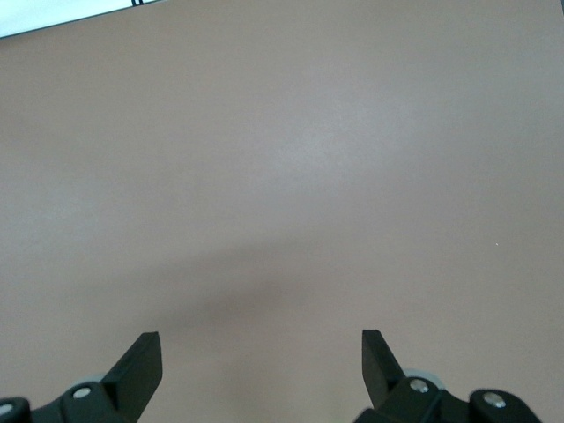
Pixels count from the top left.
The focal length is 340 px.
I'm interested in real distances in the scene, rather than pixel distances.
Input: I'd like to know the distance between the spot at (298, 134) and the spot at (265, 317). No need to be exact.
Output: 356 mm
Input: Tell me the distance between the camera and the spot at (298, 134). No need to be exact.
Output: 639 mm
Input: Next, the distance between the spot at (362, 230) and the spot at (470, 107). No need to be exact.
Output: 304 mm
